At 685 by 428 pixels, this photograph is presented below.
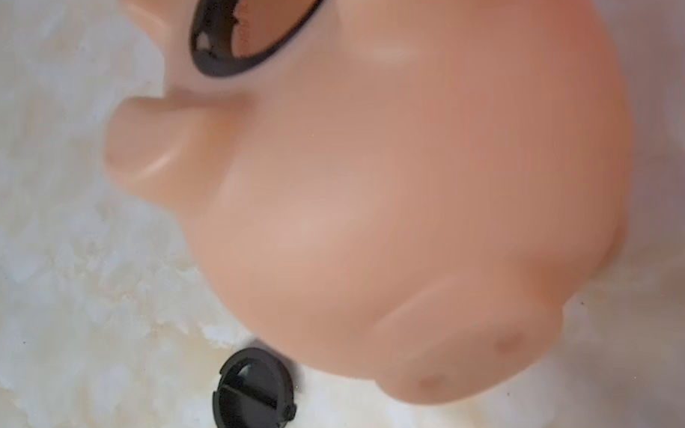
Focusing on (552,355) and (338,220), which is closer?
(338,220)

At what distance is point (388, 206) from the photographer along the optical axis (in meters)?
0.081

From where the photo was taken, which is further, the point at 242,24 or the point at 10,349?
the point at 10,349

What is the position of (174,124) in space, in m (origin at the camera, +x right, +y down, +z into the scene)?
(-0.027, -0.013, 0.091)

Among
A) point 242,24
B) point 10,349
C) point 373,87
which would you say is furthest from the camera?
point 10,349

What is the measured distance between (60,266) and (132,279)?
0.183 feet

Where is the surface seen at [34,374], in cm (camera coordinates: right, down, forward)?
(-15.4, 7.8, 28.1)

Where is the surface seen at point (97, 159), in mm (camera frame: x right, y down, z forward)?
(-124, -24, 293)

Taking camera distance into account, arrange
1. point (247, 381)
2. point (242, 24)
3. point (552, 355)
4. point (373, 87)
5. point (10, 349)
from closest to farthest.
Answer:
point (373, 87)
point (242, 24)
point (552, 355)
point (247, 381)
point (10, 349)

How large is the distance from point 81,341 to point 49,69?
15.9 cm

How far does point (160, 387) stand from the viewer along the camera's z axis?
23.1 cm

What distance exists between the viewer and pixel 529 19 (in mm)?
83

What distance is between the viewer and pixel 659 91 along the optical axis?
0.148 m

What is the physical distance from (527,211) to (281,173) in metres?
0.042

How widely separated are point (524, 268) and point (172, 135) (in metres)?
0.062

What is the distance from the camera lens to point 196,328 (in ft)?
0.749

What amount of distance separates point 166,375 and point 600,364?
0.593 feet

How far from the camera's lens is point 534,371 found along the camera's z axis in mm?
147

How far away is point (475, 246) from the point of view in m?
0.082

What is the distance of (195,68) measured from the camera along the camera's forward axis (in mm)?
108

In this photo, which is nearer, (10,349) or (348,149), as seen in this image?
(348,149)

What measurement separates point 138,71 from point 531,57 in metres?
0.252

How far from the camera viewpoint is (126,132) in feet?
0.325
